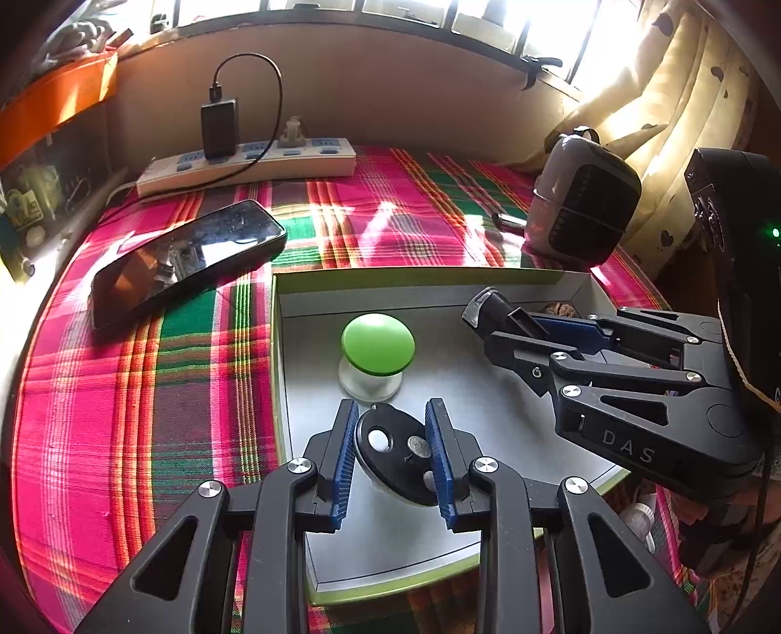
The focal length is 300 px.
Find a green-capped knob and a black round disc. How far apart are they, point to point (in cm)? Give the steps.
Green-capped knob: pixel (378, 344), depth ≈ 13.4 cm
Black round disc: pixel (400, 461), depth ≈ 10.3 cm
Gap in the image plane ≈ 4.2 cm
Depth gap = 13.4 − 10.3 = 3.1 cm
Total distance = √(gap in the image plane² + depth gap²) = √(4.2² + 3.1²) = 5.2 cm
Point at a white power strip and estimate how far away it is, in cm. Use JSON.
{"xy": [323, 157], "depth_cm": 27.7}
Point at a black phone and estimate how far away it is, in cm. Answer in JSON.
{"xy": [239, 236], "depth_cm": 19.4}
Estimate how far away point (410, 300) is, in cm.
18.5
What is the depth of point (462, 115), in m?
0.40
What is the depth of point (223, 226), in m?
0.20
